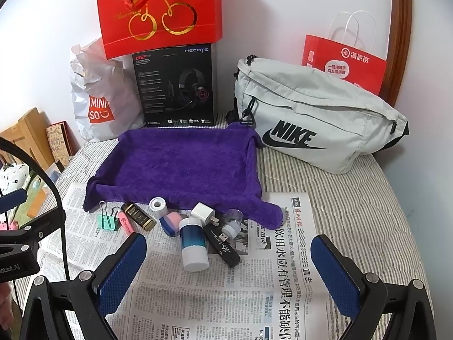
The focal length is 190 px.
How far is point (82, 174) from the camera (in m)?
0.397
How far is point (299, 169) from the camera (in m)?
0.405
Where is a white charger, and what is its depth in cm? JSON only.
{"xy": [205, 213], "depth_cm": 29.5}
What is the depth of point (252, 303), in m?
0.212
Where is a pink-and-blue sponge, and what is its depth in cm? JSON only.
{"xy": [170, 221], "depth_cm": 29.2}
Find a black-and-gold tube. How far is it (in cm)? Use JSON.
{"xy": [139, 215], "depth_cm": 30.8}
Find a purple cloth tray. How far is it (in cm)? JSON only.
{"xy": [180, 160], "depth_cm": 41.5}
